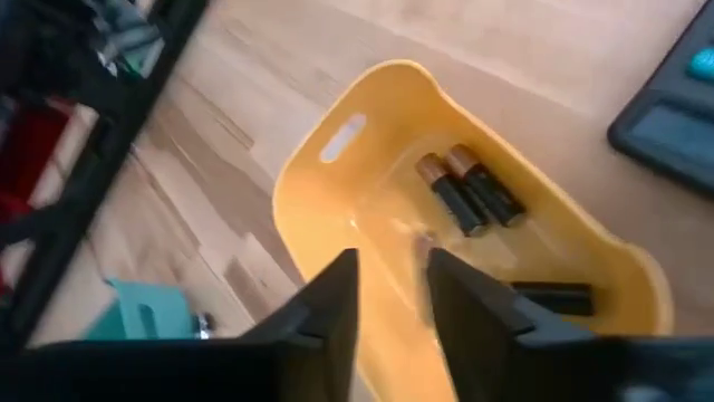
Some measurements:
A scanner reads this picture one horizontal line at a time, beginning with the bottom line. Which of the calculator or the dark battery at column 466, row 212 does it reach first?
the dark battery
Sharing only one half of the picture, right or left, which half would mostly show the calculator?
right
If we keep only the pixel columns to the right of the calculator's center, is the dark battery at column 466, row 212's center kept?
no
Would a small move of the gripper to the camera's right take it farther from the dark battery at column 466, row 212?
no
